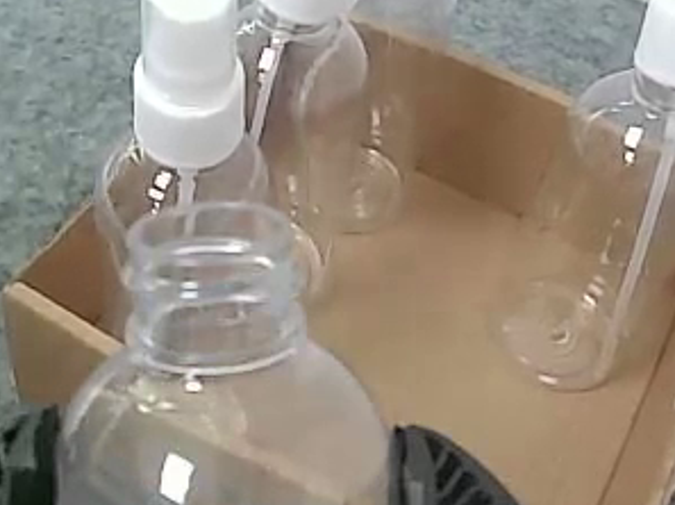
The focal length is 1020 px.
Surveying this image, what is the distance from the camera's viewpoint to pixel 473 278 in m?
0.355

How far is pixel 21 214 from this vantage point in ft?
1.024

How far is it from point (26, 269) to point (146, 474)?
16.5 cm

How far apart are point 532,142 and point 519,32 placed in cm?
11.6

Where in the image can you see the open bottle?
(223,431)

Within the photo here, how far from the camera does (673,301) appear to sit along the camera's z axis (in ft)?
1.159

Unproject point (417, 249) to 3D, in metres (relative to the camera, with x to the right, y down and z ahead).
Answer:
(0.027, -0.001, 0.358)

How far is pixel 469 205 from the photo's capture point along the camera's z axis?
1.226 ft

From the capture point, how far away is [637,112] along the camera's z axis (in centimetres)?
28.3

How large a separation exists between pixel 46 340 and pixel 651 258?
0.579 ft

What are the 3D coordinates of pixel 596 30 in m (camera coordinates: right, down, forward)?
(0.111, -0.096, 0.452)

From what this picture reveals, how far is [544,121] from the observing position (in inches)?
13.42

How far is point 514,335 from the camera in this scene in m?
0.340

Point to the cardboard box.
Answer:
(67, 326)

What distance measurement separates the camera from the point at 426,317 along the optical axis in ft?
1.124
